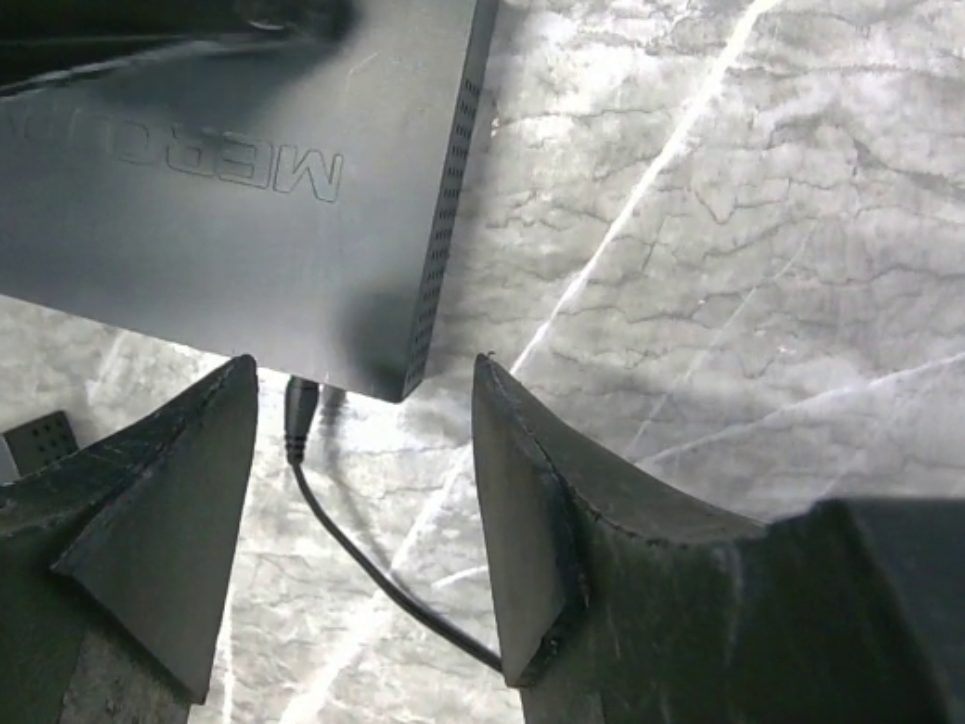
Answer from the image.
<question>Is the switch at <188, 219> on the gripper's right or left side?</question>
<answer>Left</answer>
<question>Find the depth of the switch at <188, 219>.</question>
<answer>18.3 centimeters</answer>
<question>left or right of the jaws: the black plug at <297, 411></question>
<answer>Left</answer>
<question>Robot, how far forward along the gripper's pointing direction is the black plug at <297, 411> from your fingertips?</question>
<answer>1.9 centimeters</answer>
